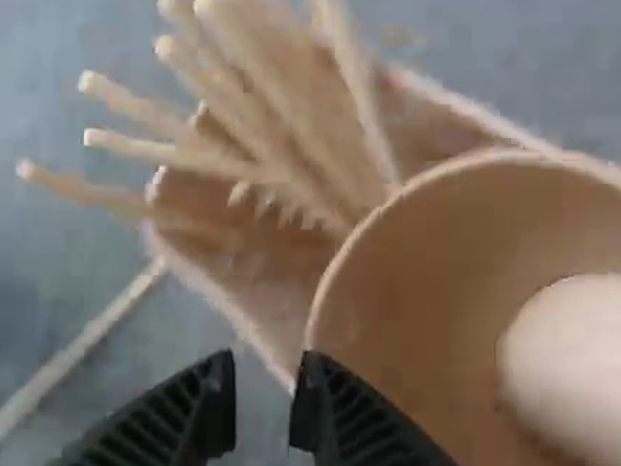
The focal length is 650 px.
Prompt: Which is farther from the spot the photo was taken from, point (153, 84) or point (248, 438)?
A) point (248, 438)
B) point (153, 84)
Response: B

Prompt: camera to point (39, 436) longer than camera to point (56, 37)?
A) Yes
B) No
Response: B

Prompt: How far away does point (101, 275) sit from the point where this was shot?
A) 32.7 cm
B) 81.8 cm
C) 20.7 cm
D) 51.7 cm
Response: A

Prompt: What's the camera's distance to point (279, 391)?
A) 28.0 cm
B) 19.1 cm
Response: A

Prompt: How far off is point (56, 37) from point (248, 438)?
A) 18.1 cm
B) 28.3 cm
Response: B

Prompt: depth of point (24, 465)
A) 57.1 cm
B) 228.5 cm
C) 28.6 cm
D) 114.2 cm
Response: C

Prompt: Measure the straight-line distance from point (279, 391) to point (101, 275).
A) 40.8 cm
B) 11.5 cm
C) 21.7 cm
Response: B

